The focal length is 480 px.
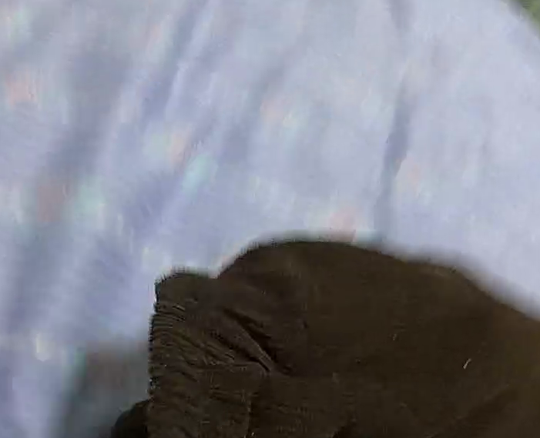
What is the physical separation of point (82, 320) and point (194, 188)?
6.2cm

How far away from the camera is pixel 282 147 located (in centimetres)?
19.5

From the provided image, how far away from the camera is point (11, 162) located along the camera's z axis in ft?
0.455

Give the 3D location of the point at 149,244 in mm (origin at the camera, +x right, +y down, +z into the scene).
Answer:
(-37, 7, 145)

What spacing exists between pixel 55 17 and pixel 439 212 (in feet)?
0.650

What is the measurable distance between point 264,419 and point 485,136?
0.921ft

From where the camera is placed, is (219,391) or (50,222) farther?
(50,222)

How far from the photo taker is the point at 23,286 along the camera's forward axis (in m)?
0.120

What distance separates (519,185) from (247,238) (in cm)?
22.7

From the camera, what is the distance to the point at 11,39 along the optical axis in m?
0.166

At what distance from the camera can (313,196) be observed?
0.188 metres

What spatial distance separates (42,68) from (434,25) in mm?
347

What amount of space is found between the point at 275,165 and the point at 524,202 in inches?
7.71

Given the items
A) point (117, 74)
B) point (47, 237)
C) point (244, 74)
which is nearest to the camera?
point (47, 237)

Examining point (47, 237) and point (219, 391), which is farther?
point (47, 237)

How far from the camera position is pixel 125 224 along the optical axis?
0.475ft

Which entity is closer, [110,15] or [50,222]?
[50,222]

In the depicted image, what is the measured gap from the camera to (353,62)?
0.263 m

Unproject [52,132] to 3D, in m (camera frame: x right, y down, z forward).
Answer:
(-0.073, -0.033, 0.151)

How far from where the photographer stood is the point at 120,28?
0.194m

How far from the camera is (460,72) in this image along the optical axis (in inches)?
13.78

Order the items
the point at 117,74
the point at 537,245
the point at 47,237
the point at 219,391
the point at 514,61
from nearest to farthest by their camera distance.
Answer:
the point at 219,391, the point at 47,237, the point at 117,74, the point at 537,245, the point at 514,61

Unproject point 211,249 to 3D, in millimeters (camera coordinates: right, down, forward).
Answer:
(-19, 10, 154)
